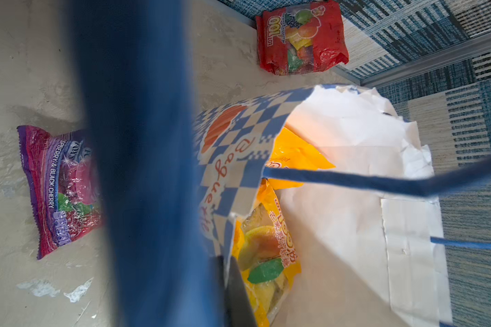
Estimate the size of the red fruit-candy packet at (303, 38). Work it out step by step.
Actual size ≈ 17.0 cm
Edge pixels: (258, 46), (343, 32)
Size in the image = √((343 − 258)² + (46 − 32)²) = 86 px
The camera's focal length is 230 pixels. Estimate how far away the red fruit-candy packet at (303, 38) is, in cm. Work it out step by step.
Distance from the camera = focal length × actual size ÷ size in the image = 230 × 17.0 ÷ 86 = 45.5 cm
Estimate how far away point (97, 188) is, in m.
0.266
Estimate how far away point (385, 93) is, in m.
0.758
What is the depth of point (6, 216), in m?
0.252
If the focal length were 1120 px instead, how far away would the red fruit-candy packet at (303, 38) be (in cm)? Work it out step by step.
Distance from the camera = focal length × actual size ÷ size in the image = 1120 × 17.0 ÷ 86 = 221.4 cm
